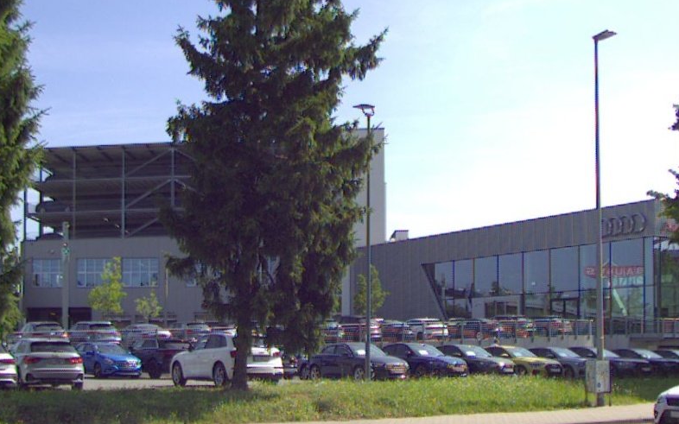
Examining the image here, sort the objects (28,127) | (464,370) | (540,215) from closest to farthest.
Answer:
(28,127)
(464,370)
(540,215)

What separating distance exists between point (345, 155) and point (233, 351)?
17.5ft

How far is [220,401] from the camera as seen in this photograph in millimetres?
17839

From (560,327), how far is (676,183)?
710 inches

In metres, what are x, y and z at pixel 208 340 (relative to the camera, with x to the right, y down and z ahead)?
(-3.87, 3.63, 24.61)

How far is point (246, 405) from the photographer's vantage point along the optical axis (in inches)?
712

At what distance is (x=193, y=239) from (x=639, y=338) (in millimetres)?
49657

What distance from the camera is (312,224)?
19.9 m

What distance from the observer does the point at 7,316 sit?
16180 mm

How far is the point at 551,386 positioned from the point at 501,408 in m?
4.70

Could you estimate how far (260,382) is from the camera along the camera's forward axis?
813 inches

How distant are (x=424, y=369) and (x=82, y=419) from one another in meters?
12.3

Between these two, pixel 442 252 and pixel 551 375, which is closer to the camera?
pixel 551 375

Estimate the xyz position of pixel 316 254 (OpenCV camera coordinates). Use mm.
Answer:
(-578, 986, 20368)

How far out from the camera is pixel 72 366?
2156 centimetres

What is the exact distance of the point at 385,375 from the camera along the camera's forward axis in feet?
82.5

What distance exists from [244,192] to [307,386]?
481 centimetres

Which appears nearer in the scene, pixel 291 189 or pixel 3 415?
pixel 3 415

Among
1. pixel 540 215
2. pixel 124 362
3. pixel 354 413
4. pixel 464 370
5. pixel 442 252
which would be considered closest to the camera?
pixel 354 413

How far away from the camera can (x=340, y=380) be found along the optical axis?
21.6 m

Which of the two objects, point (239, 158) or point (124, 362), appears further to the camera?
point (124, 362)

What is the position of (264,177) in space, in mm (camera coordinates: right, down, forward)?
(-1651, -705, 18593)

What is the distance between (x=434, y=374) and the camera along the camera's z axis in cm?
2523
